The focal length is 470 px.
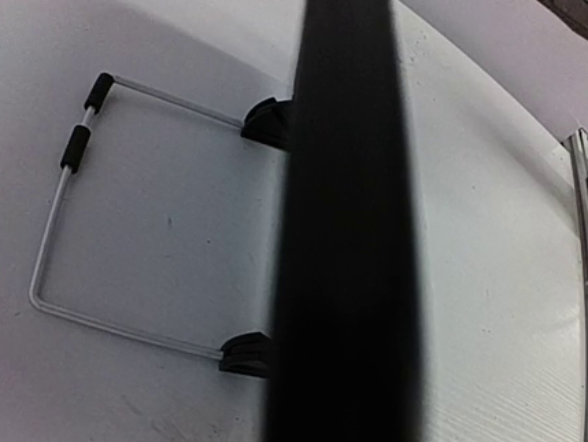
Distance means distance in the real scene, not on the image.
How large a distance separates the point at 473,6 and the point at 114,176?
54.1 cm

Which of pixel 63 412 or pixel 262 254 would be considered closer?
pixel 63 412

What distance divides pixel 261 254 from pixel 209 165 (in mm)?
65

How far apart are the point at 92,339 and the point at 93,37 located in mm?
211

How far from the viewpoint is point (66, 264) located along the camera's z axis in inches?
8.32

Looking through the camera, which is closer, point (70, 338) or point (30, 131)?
point (70, 338)

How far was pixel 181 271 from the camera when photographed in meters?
0.24

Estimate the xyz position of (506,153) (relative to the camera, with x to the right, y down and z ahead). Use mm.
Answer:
(240, -80, 490)

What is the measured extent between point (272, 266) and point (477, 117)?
1.160ft

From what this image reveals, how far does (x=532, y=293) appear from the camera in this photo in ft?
1.25

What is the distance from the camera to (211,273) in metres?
0.25

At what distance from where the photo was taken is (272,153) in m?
0.32

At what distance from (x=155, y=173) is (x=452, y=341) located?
22.4cm

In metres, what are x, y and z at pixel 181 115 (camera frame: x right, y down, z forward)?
(-0.073, -0.068, 0.293)

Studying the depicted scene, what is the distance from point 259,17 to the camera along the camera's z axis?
0.40 metres

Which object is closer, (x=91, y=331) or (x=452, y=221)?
(x=91, y=331)

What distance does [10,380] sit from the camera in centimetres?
17.1

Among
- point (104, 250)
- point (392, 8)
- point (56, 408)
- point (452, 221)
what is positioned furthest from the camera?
point (392, 8)

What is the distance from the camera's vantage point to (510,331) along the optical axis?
340 mm

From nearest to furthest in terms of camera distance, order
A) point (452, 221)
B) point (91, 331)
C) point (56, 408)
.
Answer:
point (56, 408)
point (91, 331)
point (452, 221)

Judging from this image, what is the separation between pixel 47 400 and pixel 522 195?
18.36 inches

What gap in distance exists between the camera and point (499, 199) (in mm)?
430

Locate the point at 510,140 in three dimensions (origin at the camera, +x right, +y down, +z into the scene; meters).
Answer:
(0.258, -0.099, 0.514)
